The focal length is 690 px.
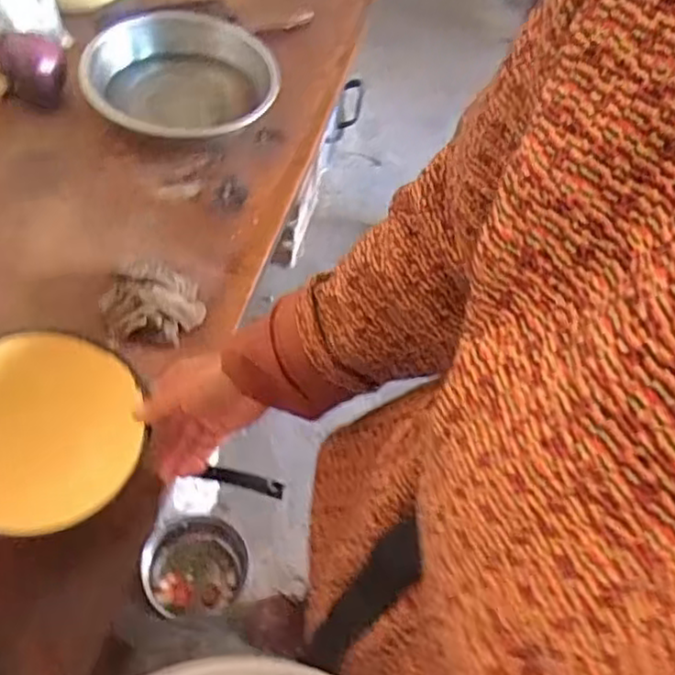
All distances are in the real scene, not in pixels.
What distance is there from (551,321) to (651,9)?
0.343 feet

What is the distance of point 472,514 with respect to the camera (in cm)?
26.0

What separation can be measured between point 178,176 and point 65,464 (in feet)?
1.346

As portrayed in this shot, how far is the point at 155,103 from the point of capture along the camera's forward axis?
0.855 metres

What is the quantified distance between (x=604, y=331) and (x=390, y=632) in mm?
285

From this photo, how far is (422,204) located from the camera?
431mm

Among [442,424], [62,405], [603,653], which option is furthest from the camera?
[62,405]

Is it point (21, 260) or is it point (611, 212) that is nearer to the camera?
point (611, 212)

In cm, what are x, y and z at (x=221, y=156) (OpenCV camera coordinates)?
(-14.3, -22.2, 83.0)

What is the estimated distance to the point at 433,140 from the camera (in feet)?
6.139

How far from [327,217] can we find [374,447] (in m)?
1.217

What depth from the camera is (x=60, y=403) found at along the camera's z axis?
56.2cm

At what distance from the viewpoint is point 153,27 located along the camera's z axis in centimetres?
86.3

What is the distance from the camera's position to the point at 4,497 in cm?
50.1

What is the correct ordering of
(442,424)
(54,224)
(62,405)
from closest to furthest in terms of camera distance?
(442,424) → (62,405) → (54,224)

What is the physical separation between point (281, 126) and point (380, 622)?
0.653 m

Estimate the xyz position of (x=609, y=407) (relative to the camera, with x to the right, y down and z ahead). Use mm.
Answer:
(76, 19, 205)

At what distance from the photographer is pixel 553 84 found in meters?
0.247

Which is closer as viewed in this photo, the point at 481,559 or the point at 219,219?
the point at 481,559

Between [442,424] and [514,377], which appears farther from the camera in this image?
[442,424]

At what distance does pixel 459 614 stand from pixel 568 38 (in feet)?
0.696

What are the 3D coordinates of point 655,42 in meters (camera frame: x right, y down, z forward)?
(0.097, -0.091, 0.217)

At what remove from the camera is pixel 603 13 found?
0.230 m
